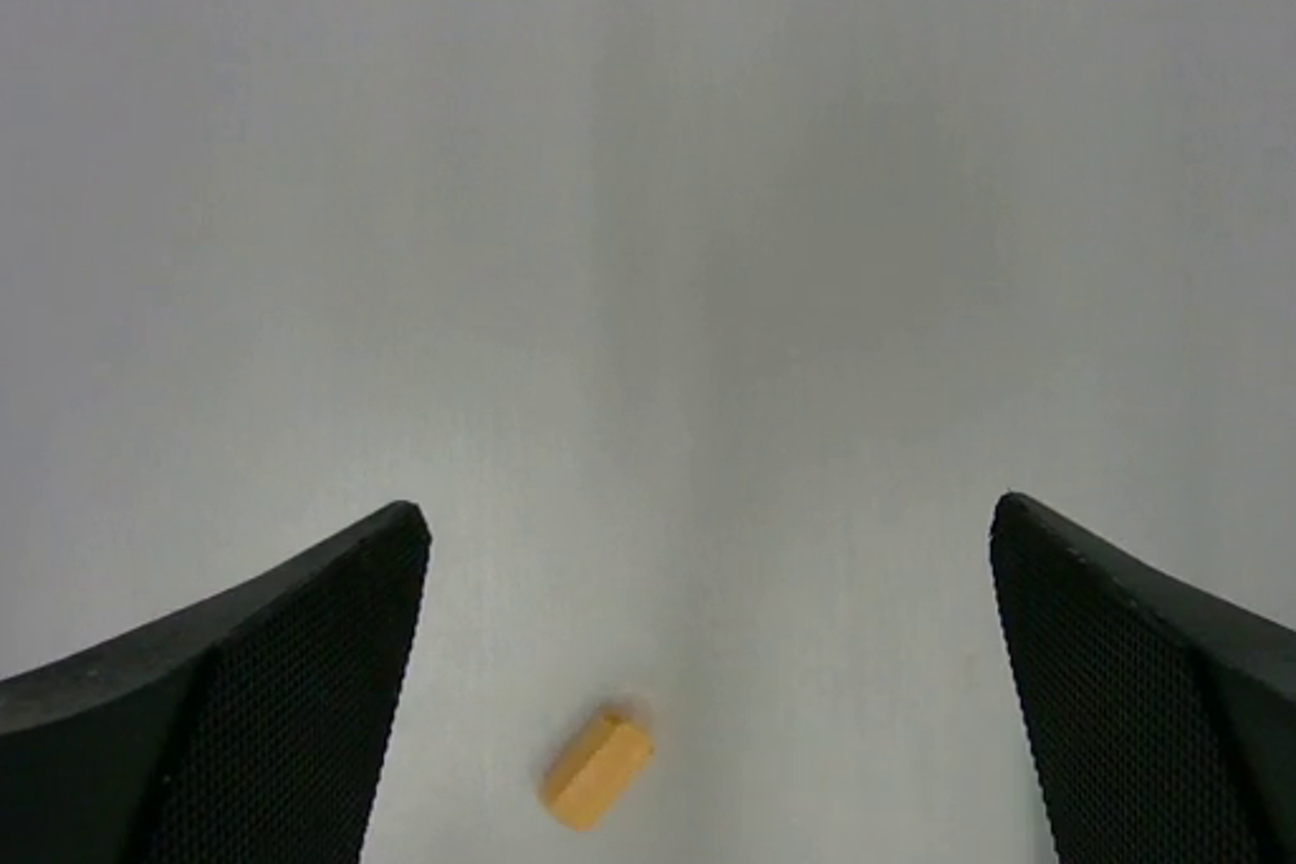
- Would the cap go between two walls 4 centimeters apart?
(A) Yes (B) No
- A
- How long would the cap be if I held it up to a ruler?
(A) 0.5 centimeters (B) 4.2 centimeters (C) 1.0 centimeters (D) 2.0 centimeters
- B
